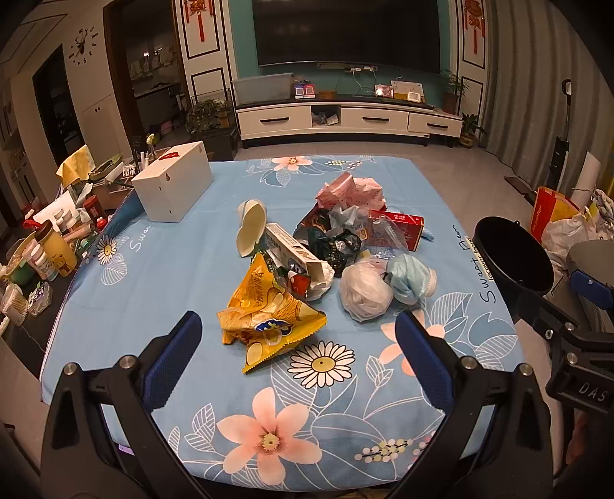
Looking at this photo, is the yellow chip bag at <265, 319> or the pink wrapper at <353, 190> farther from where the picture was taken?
pink wrapper
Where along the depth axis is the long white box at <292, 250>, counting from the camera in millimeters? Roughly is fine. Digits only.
284
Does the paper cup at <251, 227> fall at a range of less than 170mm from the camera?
Nope.
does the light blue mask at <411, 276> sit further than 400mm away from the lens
Nope.
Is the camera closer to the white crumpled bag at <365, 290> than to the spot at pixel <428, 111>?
Yep.
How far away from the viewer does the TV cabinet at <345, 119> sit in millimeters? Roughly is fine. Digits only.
1690
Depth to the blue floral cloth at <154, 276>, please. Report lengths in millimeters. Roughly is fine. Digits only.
355
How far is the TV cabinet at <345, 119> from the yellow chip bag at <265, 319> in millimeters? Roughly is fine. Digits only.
1880
